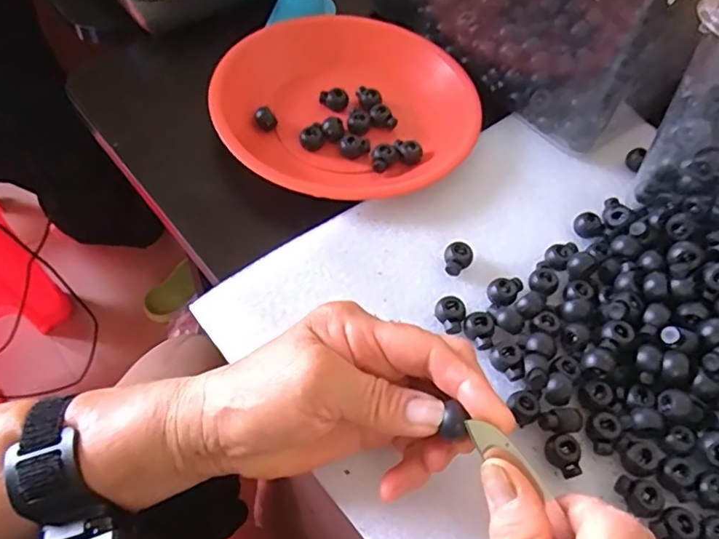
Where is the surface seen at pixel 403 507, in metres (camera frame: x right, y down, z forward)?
(0.022, 0.119, 0.285)

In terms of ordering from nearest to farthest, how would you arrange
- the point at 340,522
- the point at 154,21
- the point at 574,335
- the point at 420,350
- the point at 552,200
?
1. the point at 420,350
2. the point at 574,335
3. the point at 552,200
4. the point at 154,21
5. the point at 340,522

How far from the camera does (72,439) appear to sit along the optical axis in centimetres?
27.3

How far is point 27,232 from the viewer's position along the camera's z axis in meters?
1.27

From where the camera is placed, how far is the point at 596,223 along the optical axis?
0.39 meters

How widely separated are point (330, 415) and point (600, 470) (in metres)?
0.16

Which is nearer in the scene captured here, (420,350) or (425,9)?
(420,350)

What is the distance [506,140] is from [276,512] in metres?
0.75

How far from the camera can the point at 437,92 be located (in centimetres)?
43.7

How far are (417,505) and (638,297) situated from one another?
0.585ft

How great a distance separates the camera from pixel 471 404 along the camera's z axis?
250 millimetres

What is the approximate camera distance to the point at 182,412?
26.8 centimetres

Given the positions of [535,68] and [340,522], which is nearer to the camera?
[535,68]

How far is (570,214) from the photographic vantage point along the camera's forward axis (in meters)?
0.40

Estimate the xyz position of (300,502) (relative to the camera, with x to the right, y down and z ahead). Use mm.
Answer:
(-98, 392, 955)

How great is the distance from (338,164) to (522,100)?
5.99 inches

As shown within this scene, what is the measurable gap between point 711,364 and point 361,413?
0.20 meters

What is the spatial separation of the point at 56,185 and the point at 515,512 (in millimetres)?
877

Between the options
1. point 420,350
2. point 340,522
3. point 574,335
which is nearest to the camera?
point 420,350

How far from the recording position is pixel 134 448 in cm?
27.0

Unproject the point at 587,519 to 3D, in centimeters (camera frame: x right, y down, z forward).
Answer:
(8.9, 9.7, 22.2)

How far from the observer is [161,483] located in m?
0.28

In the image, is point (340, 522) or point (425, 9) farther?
point (340, 522)
